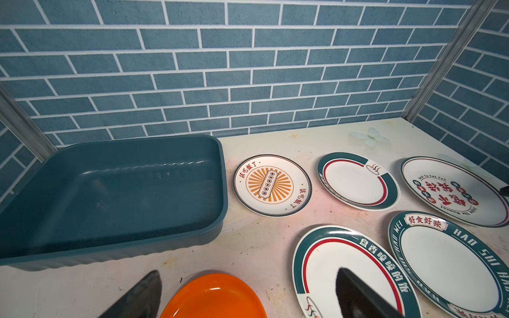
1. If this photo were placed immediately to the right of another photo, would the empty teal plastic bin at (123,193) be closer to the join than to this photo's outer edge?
yes
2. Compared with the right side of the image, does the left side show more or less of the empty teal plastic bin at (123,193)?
more
